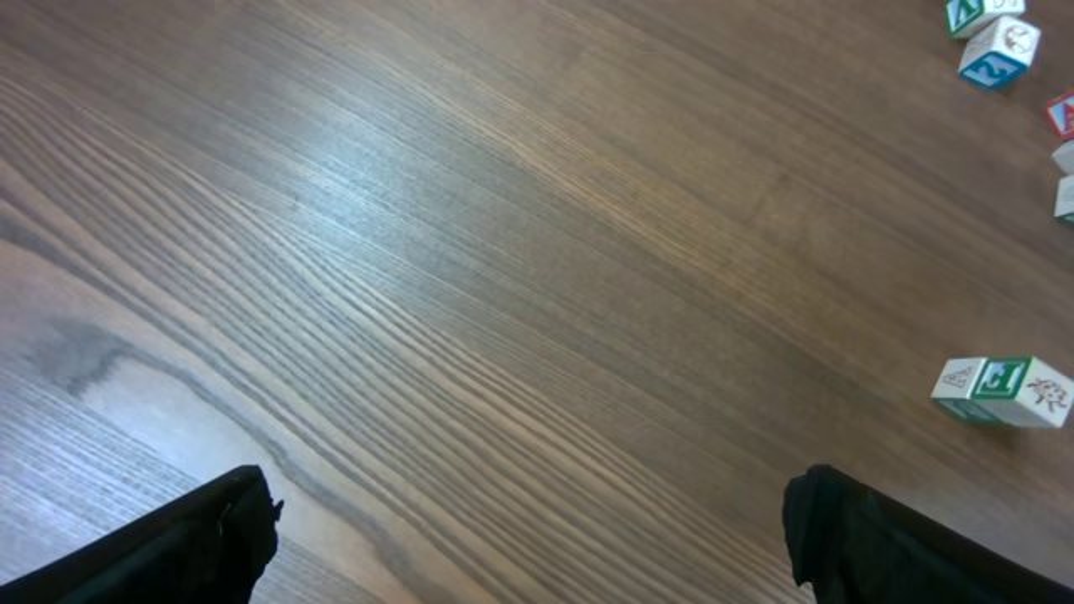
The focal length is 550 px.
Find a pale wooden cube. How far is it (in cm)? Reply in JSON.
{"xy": [1009, 391], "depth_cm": 30.8}
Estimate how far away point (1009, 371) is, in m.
0.315
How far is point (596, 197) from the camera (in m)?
0.364
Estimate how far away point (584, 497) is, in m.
0.330
